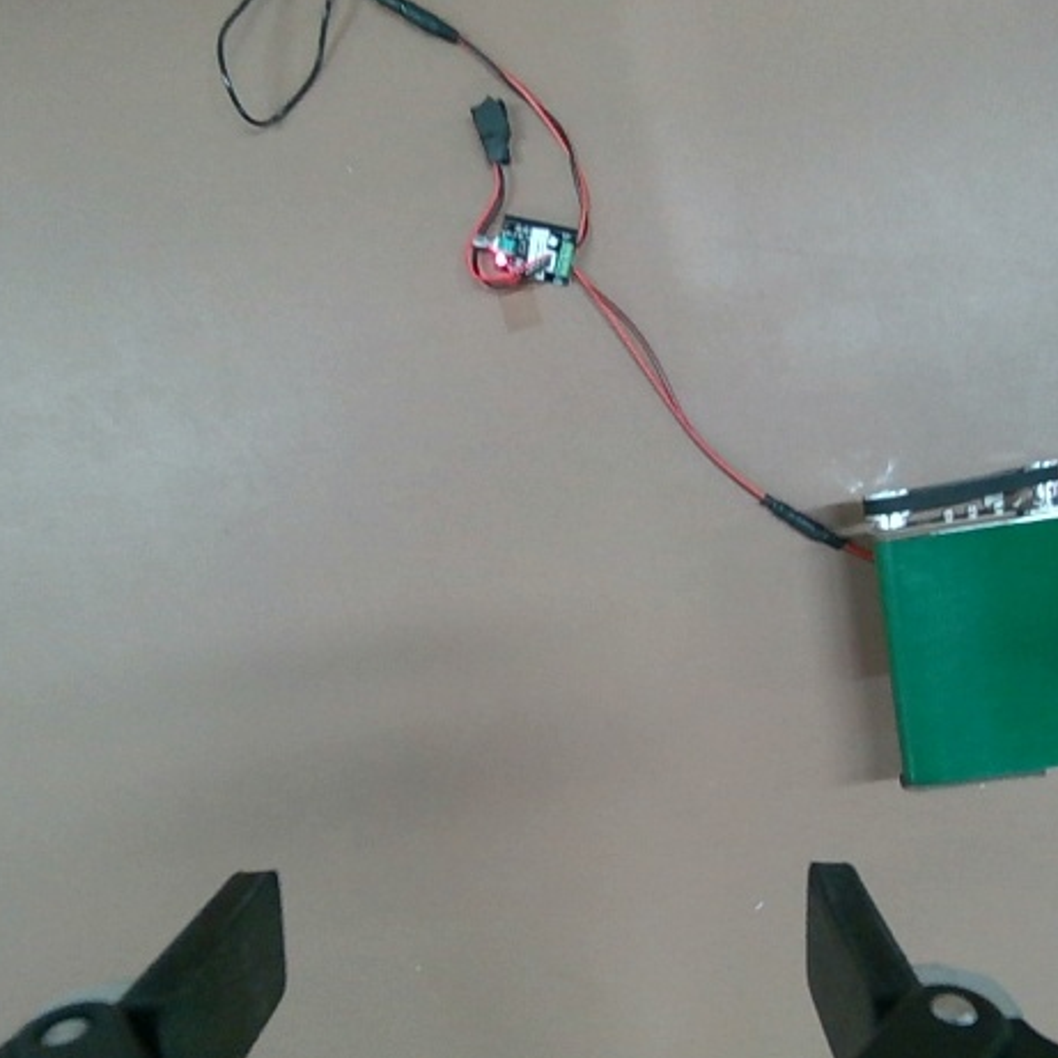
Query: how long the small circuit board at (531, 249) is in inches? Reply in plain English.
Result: About 2.1 inches, I think.
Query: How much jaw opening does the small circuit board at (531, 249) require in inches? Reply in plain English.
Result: It measures about 1.4 inches.
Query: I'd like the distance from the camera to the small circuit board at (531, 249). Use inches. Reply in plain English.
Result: 22.2 inches.
